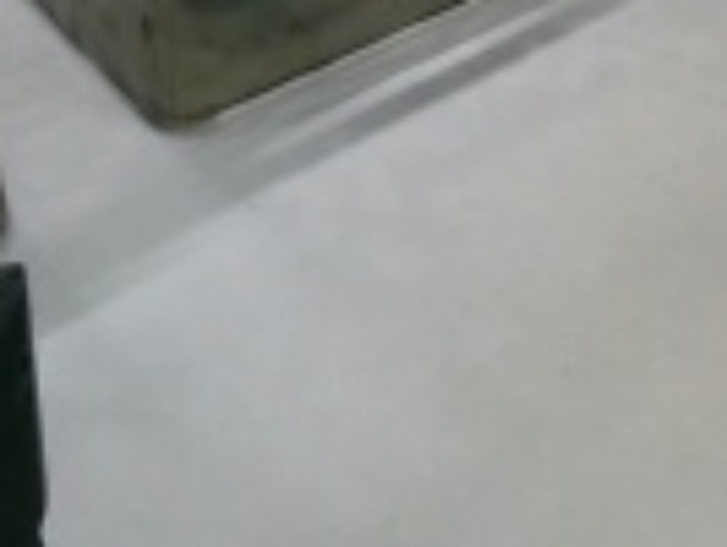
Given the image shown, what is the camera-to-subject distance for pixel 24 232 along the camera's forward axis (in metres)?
0.256

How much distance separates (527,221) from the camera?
0.275m

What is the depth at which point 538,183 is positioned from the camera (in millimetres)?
283

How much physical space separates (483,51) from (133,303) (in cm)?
12.1

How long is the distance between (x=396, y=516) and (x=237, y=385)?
4.1 centimetres

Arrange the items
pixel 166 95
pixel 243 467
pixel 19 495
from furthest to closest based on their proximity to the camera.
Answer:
pixel 166 95, pixel 243 467, pixel 19 495

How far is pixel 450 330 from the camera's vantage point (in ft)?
0.823

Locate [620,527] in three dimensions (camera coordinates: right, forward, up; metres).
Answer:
(0.049, 0.225, -0.048)

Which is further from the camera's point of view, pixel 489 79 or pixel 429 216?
pixel 489 79

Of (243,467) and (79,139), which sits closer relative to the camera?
(243,467)

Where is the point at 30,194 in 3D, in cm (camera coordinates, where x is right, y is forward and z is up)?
(-7.3, 26.3, 1.8)

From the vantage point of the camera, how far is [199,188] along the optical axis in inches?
10.65

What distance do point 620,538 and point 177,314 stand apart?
9.9cm

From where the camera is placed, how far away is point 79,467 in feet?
0.727

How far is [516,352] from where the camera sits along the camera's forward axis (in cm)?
24.9

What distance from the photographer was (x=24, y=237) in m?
0.256

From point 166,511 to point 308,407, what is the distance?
35 millimetres

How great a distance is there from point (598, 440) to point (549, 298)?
3.7 centimetres

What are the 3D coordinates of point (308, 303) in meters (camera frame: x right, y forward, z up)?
(-0.011, 0.252, -0.006)

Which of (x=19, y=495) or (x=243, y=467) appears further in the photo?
(x=243, y=467)

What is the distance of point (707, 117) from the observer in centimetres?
30.6

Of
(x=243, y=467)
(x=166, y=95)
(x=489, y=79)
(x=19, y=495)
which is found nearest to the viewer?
(x=19, y=495)

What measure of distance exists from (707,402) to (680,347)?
0.014 meters
